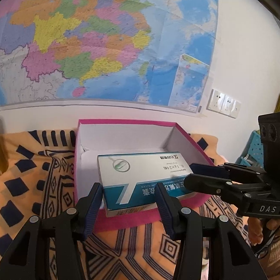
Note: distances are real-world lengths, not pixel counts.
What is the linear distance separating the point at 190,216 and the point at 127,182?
7.4 centimetres

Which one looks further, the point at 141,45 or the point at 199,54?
the point at 199,54

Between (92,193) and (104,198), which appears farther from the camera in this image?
(104,198)

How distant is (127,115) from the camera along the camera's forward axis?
399 millimetres

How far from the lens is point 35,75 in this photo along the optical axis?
0.796ft

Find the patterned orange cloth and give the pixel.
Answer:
(27, 193)

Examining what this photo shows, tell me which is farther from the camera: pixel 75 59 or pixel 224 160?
pixel 224 160

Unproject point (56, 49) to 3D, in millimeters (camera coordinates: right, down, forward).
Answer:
(-203, -242, 231)

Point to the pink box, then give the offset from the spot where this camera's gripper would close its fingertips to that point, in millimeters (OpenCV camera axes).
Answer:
[127, 124], offset (-24, -89, 232)

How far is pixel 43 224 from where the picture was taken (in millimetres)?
52

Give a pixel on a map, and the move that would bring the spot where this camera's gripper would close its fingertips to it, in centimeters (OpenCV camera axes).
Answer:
[94, 51], offset (-9.9, -27.6, 14.5)

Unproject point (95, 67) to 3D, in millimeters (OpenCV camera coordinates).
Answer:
(-112, -193, 295)

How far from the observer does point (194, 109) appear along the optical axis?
1.505ft

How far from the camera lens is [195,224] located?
6.0 cm

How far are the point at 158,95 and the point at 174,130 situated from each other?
0.119m

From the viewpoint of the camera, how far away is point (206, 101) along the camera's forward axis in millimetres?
452

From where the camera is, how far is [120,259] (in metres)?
0.156

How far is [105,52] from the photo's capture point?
0.281 m

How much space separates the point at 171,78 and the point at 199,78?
115 millimetres

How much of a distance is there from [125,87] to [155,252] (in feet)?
1.308
